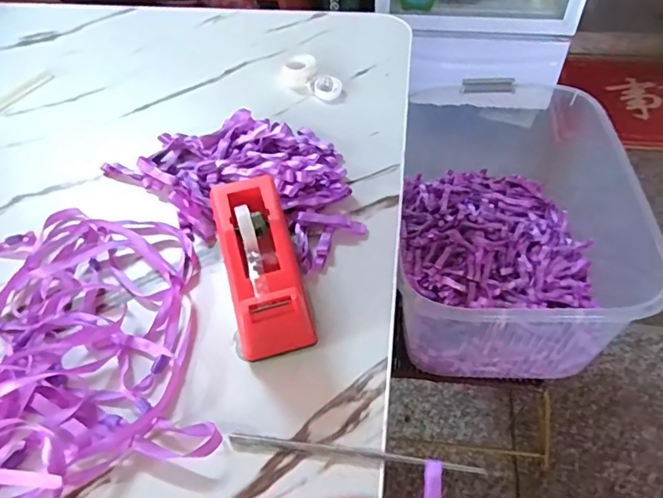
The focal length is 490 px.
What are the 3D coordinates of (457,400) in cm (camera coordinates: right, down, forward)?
(29.2, 35.2, 114.0)

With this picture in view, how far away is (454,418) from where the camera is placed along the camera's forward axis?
3.656ft

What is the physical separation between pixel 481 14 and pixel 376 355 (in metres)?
1.440

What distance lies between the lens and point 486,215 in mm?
868

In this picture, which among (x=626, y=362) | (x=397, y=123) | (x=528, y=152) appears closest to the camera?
(x=397, y=123)

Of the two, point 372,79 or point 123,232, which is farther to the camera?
point 372,79

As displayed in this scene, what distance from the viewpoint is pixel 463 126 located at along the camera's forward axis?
1.901 m

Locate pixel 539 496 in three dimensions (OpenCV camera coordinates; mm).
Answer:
(426, 505, 1004)

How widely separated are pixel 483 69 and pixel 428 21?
239 millimetres

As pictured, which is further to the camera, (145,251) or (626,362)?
(626,362)

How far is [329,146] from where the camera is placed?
571 mm

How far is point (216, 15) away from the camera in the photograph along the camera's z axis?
2.583 feet

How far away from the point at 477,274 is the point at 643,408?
25.97 inches

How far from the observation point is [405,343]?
0.809m

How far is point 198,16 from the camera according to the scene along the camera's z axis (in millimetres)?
782

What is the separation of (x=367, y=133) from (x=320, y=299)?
9.63 inches

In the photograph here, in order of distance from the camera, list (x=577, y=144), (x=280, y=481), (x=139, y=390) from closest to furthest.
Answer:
(x=280, y=481) → (x=139, y=390) → (x=577, y=144)

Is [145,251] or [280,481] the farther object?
[145,251]

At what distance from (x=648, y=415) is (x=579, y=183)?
60.0 cm

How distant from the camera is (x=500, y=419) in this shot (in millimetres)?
1112

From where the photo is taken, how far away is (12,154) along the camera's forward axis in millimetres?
609

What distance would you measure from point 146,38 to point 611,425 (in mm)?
1208

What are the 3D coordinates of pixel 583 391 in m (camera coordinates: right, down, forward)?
(0.578, 0.326, 1.129)
